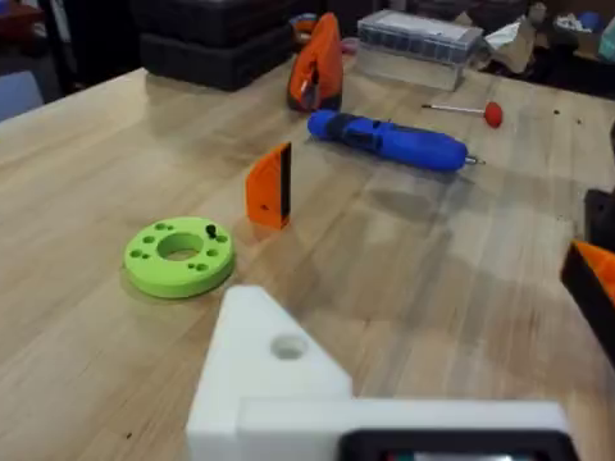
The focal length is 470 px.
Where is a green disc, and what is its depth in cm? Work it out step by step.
Location: (180, 255)
Edges: (124, 257), (233, 257)
Apparent size = 233 − 124 = 109 px
Physical size ≈ 8.7 cm
Depth = focal length × physical size / apparent size = 470 × 8.7 / 109 = 37.5 cm
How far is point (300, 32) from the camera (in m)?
0.87
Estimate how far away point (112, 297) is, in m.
0.37
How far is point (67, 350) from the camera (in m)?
0.33
